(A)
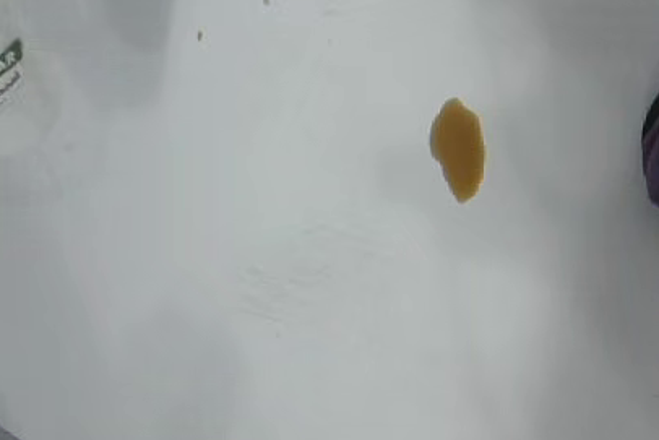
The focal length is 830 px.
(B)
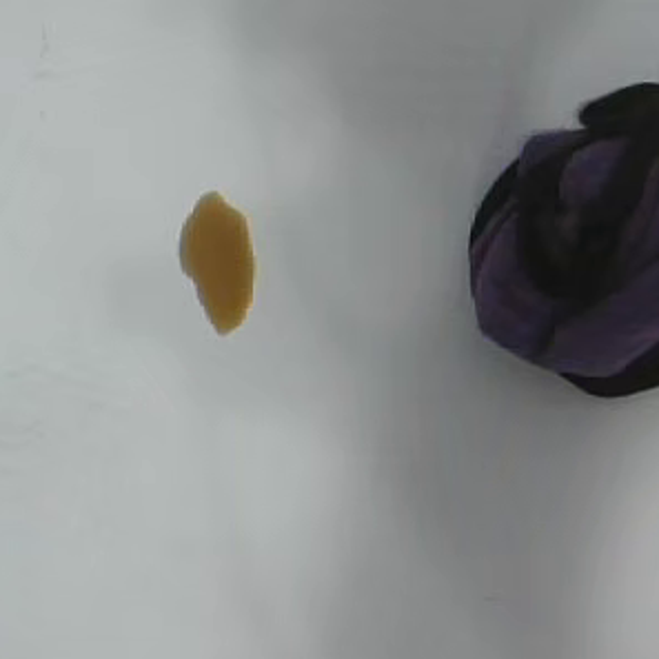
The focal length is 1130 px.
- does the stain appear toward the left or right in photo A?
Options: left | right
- right
